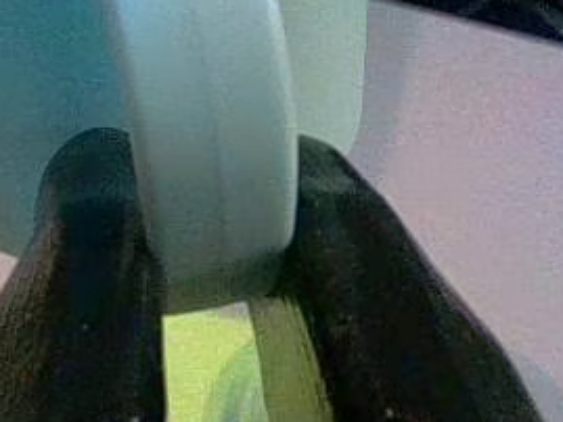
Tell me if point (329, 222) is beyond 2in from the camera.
Yep
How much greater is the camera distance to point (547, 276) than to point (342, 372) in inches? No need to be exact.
12in
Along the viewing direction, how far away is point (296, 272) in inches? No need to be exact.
3in
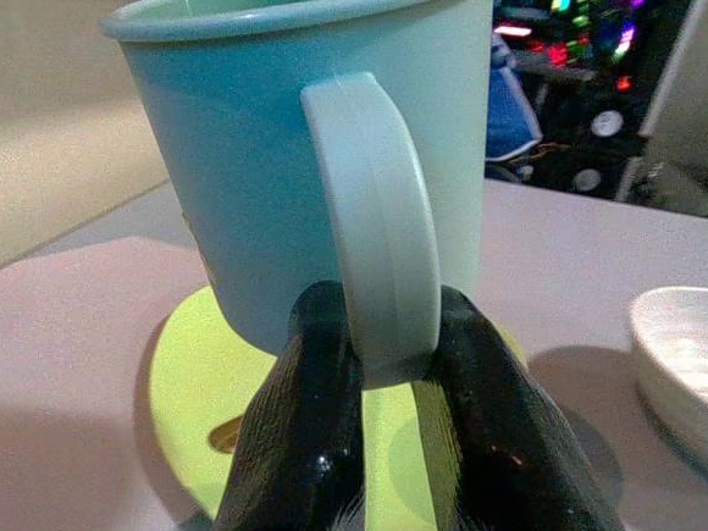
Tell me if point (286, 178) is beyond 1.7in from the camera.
Yep
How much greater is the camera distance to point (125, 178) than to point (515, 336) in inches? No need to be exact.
7in
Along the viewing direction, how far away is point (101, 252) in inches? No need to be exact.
16in
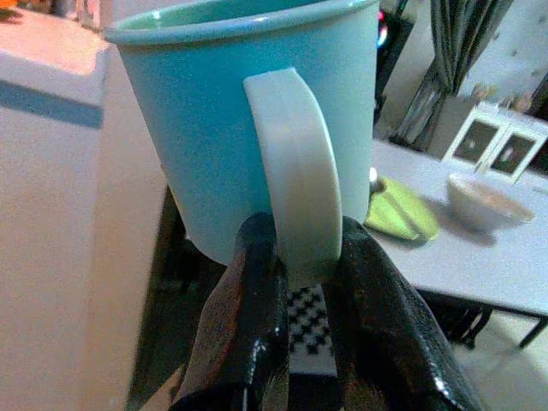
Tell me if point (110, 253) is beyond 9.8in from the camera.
Yep
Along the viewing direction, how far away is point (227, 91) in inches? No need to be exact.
3in
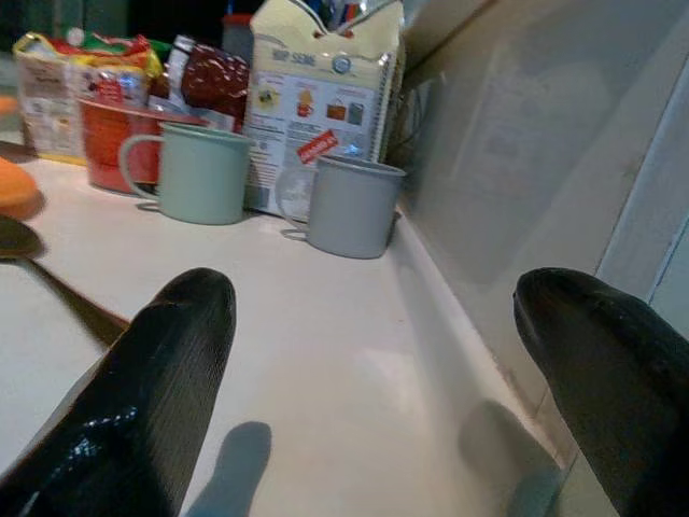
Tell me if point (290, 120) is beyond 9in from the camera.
Yep
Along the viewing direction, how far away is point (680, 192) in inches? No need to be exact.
4in
